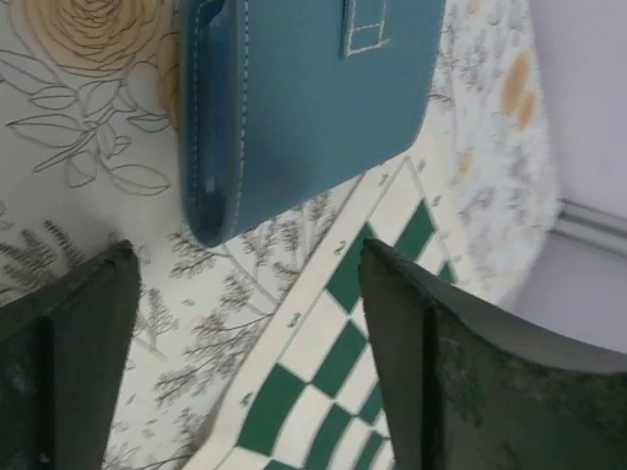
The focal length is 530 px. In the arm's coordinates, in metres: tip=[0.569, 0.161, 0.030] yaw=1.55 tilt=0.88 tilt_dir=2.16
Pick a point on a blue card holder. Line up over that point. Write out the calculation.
Blue card holder: pixel (311, 39)
Where the gripper would land: (224, 235)
Error right in the image ≈ 0.026 m
Error up in the image ≈ 0.055 m
Image right, in the arm's axes = (cos(yaw), sin(yaw)) = (cos(1.55), sin(1.55)) = (0.021, 1.000)
Image up, in the arm's axes = (-sin(yaw), cos(yaw)) = (-1.000, 0.021)
Move = error right * image right + error up * image up = 0.026 * (0.021, 1.000) + 0.055 * (-1.000, 0.021) = (-0.054, 0.027) m
New position = tip + move = (0.569, 0.161) + (-0.054, 0.027) = (0.515, 0.188) m
Distance to move = sqrt((-0.054)^2 + 0.027^2) = 0.060 m
Lined up to begin with (within 0.02 m)? 0.060 >= 0.02, so no
